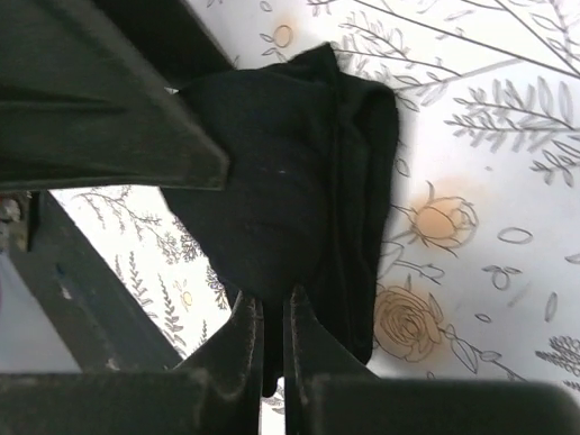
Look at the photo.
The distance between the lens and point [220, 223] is 13.6 cm.
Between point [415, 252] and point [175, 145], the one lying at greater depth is point [415, 252].
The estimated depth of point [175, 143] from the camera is 12.2 cm.
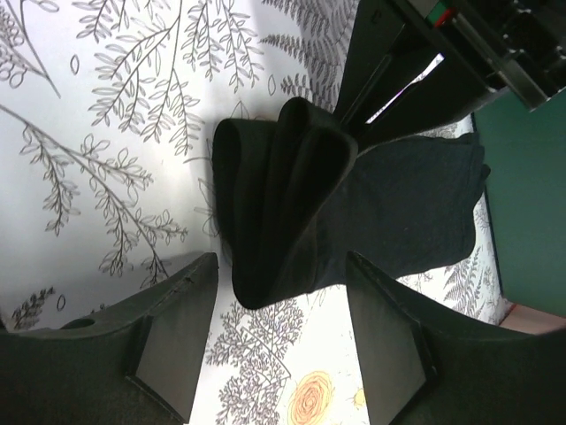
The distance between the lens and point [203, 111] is 14.6 cm.
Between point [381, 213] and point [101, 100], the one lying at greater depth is point [381, 213].
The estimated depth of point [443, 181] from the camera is 25.8 cm.
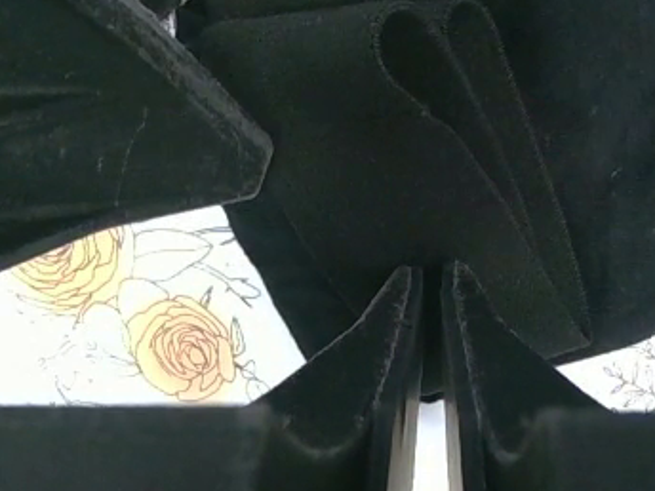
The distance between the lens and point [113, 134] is 10.6 cm.
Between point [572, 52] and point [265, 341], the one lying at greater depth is point [265, 341].
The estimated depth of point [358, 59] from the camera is 12.1 cm.
